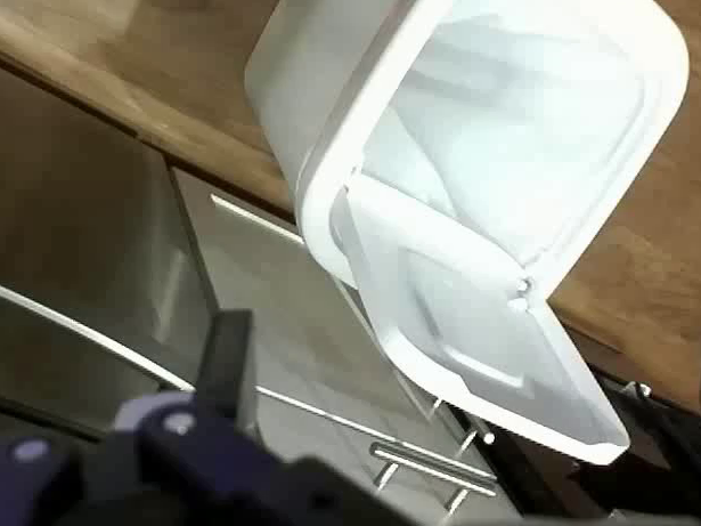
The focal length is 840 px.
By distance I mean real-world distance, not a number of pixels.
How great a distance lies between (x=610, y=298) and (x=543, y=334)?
3.105 feet

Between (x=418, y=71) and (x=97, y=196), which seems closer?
(x=97, y=196)

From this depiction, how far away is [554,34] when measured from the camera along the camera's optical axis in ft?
3.077

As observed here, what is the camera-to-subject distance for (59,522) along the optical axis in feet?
0.336

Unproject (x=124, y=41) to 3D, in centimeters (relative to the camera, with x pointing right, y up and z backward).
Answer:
(-34.6, 33.9, -127.2)

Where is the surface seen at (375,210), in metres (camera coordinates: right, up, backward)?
(0.025, 0.053, -0.840)

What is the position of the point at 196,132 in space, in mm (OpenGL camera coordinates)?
(-252, 212, -1361)

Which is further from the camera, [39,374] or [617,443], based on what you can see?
[617,443]

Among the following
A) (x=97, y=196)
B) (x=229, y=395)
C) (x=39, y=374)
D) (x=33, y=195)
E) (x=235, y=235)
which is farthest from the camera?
(x=235, y=235)

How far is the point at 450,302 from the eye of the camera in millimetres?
789

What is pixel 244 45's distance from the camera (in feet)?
4.348

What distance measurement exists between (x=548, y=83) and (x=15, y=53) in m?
0.777

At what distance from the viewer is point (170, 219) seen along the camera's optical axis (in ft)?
3.294

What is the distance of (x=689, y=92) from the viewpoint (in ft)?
5.271

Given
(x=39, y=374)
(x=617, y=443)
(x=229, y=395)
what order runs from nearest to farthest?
(x=229, y=395) → (x=39, y=374) → (x=617, y=443)

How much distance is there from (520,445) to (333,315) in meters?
0.302

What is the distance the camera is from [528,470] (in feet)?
2.618

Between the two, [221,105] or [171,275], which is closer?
[171,275]

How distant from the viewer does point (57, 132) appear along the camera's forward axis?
1042 mm

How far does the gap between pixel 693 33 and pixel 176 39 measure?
943mm

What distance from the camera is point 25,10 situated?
121.5 cm

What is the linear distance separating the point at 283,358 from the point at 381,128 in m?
0.333

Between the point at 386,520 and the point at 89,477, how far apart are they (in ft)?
0.144
